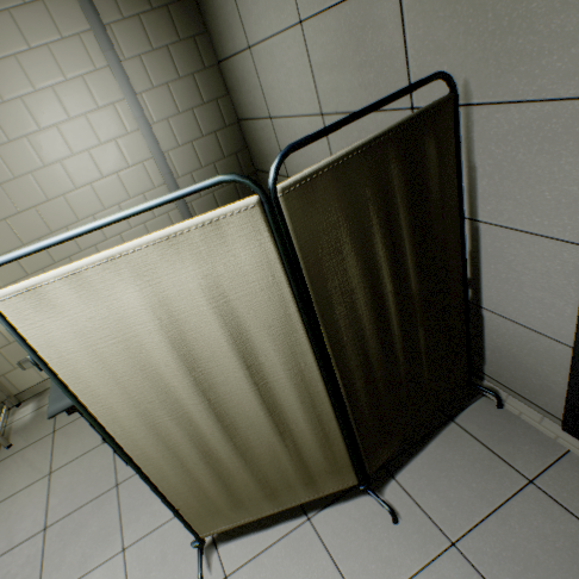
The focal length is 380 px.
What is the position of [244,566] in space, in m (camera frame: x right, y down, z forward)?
(-0.23, 1.42, 1.84)

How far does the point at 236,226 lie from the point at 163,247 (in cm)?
23

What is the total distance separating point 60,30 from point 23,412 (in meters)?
3.34

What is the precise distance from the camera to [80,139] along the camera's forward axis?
3.32m

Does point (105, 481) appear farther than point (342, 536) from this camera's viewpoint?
Yes

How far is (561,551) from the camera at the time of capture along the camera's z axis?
1.55 metres

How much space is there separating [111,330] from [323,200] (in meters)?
0.82

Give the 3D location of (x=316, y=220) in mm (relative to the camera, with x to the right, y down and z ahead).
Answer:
(87, -221, 1279)

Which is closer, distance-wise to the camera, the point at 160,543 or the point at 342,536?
the point at 342,536

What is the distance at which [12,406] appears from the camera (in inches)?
147

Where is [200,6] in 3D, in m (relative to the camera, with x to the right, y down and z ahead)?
(-0.75, -2.36, 3.37)

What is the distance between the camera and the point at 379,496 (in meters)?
1.95

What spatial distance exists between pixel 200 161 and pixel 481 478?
3.46 m

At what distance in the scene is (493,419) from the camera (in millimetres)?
2137

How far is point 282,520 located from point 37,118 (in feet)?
11.5

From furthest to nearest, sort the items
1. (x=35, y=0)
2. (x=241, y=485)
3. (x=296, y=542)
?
(x=35, y=0) → (x=296, y=542) → (x=241, y=485)

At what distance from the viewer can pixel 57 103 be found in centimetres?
318

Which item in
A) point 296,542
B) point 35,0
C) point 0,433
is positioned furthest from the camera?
point 0,433

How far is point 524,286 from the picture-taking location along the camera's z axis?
1.71 m

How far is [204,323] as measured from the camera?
1301 millimetres

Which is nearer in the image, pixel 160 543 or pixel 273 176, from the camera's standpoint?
pixel 273 176

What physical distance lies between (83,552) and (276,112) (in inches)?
128

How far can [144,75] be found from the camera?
3.39 metres
